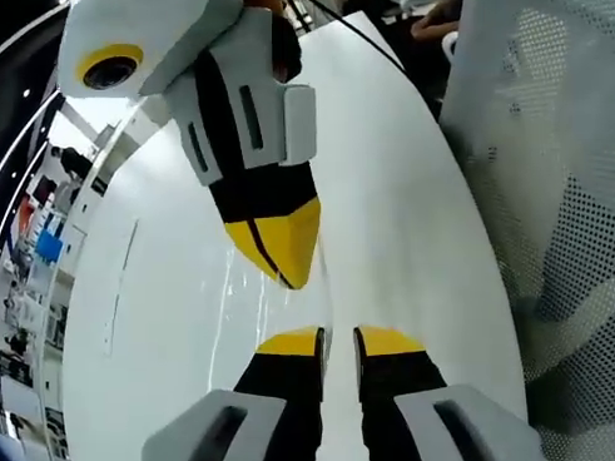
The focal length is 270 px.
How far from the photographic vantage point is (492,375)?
0.121 metres

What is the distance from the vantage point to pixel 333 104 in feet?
1.248

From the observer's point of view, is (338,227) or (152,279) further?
(152,279)

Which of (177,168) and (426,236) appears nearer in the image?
(426,236)

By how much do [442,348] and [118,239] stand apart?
817 mm

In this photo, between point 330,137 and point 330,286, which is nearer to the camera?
point 330,286

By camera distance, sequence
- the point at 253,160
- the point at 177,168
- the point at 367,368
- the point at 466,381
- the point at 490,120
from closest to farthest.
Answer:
the point at 367,368
the point at 253,160
the point at 466,381
the point at 490,120
the point at 177,168

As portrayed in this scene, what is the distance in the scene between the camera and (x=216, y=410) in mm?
55

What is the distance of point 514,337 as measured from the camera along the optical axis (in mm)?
125

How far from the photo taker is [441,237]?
0.191 metres

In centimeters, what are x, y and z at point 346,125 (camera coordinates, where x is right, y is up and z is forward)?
(5.0, 13.8, 33.1)

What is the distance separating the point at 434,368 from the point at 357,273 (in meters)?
0.148

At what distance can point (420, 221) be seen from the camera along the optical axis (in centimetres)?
20.9

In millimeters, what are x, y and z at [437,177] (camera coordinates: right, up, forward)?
(119, 48, 219)

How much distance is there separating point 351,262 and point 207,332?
0.600ft

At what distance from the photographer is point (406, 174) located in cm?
24.0

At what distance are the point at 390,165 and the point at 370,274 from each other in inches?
4.61

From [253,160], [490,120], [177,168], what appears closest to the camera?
[253,160]

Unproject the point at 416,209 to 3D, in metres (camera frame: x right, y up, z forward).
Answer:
(0.094, 0.017, 0.216)

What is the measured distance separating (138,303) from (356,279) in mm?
400

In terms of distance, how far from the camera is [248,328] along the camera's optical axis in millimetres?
246

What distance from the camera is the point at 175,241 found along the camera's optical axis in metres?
0.415
